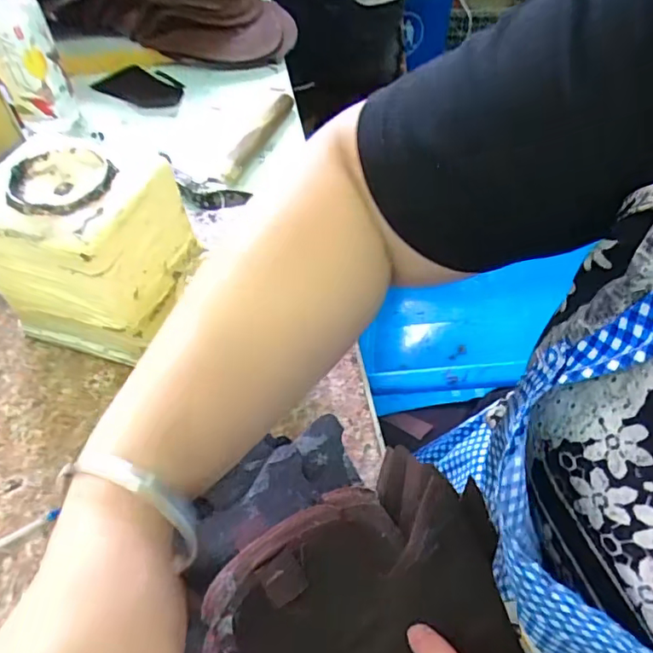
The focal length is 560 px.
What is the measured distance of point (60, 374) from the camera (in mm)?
428

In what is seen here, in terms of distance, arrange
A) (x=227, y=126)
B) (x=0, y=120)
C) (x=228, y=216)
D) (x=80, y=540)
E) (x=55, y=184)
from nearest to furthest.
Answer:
(x=80, y=540)
(x=55, y=184)
(x=228, y=216)
(x=0, y=120)
(x=227, y=126)

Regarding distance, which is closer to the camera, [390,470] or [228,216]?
[390,470]

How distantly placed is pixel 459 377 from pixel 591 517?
1.061 ft

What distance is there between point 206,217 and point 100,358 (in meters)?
0.176

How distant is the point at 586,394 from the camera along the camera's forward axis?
0.217 meters

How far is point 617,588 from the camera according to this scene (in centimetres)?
19.5

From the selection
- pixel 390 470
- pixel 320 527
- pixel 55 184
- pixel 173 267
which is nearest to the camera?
pixel 320 527

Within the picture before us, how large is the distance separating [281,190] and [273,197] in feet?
0.049

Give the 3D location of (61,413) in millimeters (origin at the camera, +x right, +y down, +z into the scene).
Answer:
(-193, 64, 406)

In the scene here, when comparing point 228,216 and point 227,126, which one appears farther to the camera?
point 227,126

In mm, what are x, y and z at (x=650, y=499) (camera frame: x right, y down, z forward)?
(115, 61, 192)

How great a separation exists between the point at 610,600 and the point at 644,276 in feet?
0.391

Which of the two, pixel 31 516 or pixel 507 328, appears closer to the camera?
pixel 31 516

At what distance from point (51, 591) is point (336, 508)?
0.157 meters

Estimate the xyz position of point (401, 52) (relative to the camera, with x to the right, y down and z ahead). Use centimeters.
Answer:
(19.1, -68.8, 143.1)

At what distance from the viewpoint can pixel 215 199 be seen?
0.578m

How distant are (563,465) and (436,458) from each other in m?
0.216

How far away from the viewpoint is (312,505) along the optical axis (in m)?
0.313

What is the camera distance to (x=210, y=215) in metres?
0.538

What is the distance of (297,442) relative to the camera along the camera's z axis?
338mm

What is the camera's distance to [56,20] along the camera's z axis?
793 mm

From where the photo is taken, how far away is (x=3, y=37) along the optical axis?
2.022 ft
